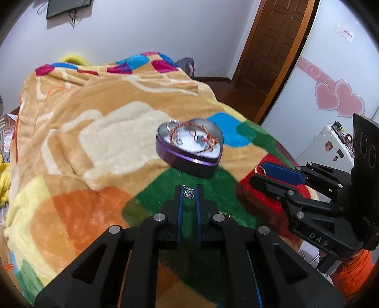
Looking at the wooden door at (273, 47) and the plush patchwork blanket at (95, 133), the one further back is the wooden door.
The estimated depth of the purple heart-shaped tin at (189, 161) from the camera is 18.2 centimetres.
From the viewpoint of this photo, the spot at pixel (249, 112) is 159.8 centimetres away.
